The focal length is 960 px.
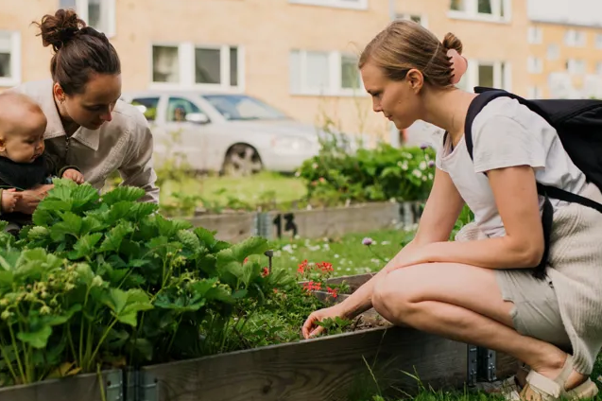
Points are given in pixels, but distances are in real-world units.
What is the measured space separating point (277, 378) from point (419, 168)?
6.22m

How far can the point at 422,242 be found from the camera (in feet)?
12.9

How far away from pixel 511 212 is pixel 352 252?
156 inches

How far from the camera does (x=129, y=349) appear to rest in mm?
2940

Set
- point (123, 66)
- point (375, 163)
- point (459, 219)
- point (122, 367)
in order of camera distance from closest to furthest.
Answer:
point (122, 367) → point (459, 219) → point (375, 163) → point (123, 66)

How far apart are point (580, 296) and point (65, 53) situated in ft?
7.43

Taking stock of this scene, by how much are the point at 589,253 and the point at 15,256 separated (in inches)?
77.0

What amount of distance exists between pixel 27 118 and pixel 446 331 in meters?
1.87

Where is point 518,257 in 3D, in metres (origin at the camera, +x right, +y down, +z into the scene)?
(0.75, 0.20, 3.38)

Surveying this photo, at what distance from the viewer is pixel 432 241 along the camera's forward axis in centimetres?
394

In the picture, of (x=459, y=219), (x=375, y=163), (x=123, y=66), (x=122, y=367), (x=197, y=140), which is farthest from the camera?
(x=123, y=66)

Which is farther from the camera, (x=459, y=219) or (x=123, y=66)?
(x=123, y=66)

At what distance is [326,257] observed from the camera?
703cm

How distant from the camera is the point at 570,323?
3467 millimetres

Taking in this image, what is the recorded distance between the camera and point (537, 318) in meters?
3.49

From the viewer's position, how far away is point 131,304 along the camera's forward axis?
2771 mm

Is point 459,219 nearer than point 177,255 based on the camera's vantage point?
No

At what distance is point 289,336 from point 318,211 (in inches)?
187

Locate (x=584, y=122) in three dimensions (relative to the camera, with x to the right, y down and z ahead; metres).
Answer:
(1.01, -0.28, 3.49)

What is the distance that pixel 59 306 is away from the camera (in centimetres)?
273

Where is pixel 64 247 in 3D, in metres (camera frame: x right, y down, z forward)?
(-0.78, 0.16, 3.12)

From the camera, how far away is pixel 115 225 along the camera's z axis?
3.08 meters

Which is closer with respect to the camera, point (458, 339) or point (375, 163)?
point (458, 339)
